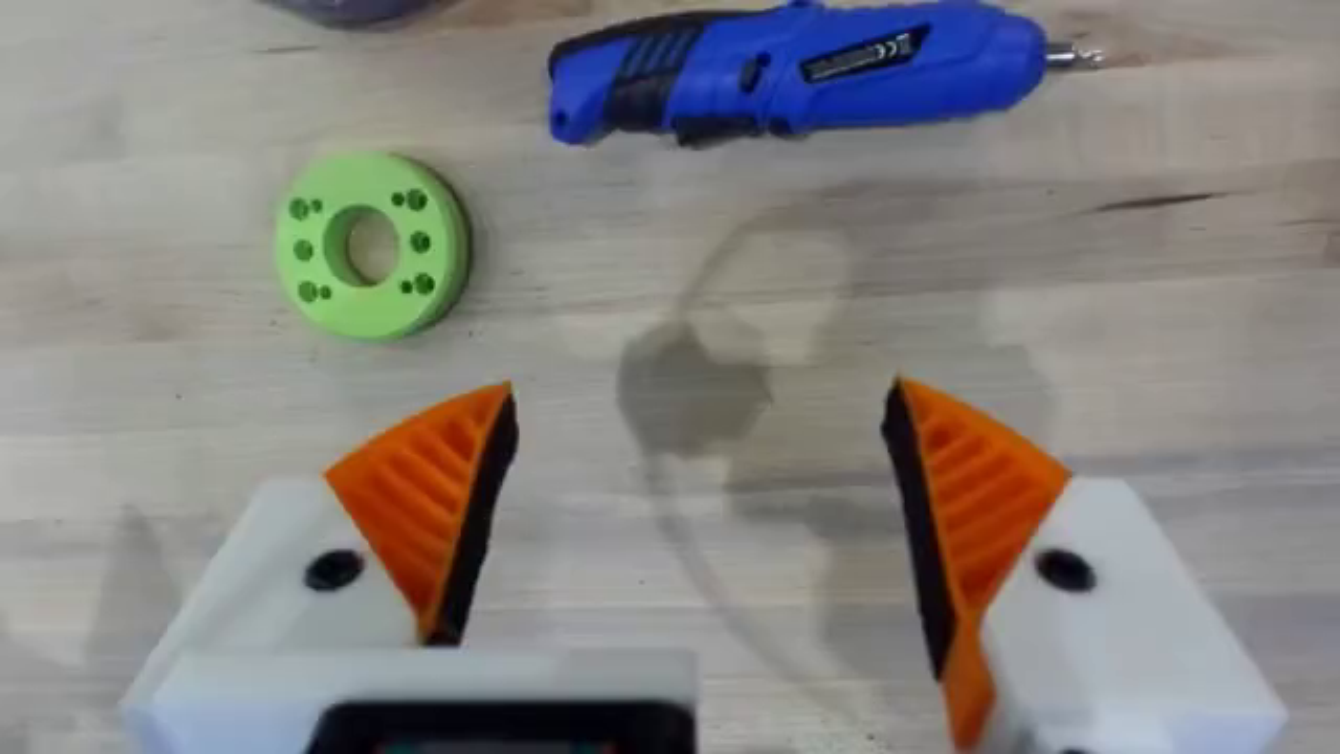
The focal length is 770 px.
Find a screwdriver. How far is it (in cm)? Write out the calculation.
Location: (796, 74)
Endpoints: (549, 93), (1047, 43)
Size in the image = sqrt((1047 - 549)^2 + (93 - 43)^2) = 501 px
Physical size: about 20.1 cm
Distance from the camera = focal length * physical size / size in the image = 770 * 20.1 / 501 = 30.9 cm
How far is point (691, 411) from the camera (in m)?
0.367
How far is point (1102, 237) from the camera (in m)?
0.338
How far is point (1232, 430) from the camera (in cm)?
34.0
